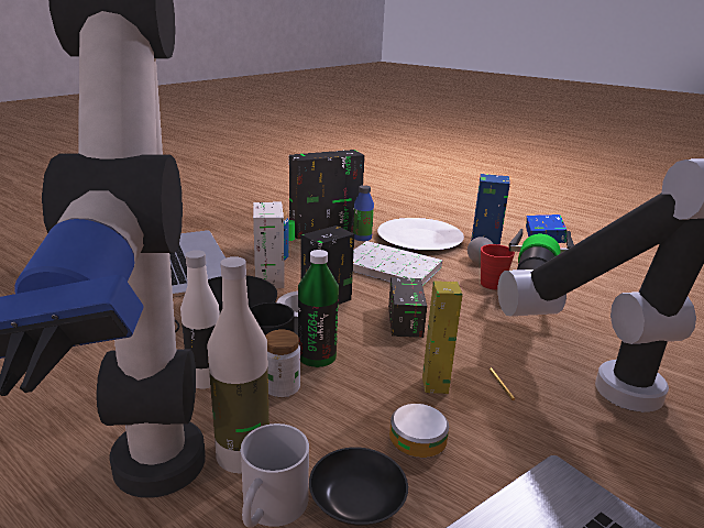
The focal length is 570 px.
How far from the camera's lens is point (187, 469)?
2.401ft

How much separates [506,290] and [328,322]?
0.317 meters

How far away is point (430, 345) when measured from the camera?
2.986 ft

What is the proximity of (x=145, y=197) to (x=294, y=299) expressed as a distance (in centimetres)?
66.8

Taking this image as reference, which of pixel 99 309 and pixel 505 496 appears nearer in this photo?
pixel 99 309

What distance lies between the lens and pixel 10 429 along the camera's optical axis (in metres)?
0.823

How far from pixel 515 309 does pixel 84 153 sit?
718 millimetres

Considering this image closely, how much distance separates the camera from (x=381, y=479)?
0.763 metres

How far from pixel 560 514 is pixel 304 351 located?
470 mm

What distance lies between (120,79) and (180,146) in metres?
1.968

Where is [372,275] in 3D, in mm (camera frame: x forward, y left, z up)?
(1336, -48, -27)

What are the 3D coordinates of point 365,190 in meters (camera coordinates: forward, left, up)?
(1.485, -0.036, 0.191)

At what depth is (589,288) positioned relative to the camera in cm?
132.9

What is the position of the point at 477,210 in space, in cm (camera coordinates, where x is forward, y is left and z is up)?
(145.7, -32.1, 13.6)

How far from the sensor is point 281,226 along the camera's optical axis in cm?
120.2

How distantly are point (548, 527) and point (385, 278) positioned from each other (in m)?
0.702

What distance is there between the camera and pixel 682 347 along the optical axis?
111.6 cm

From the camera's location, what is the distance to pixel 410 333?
110.1cm

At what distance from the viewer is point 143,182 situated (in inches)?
19.42
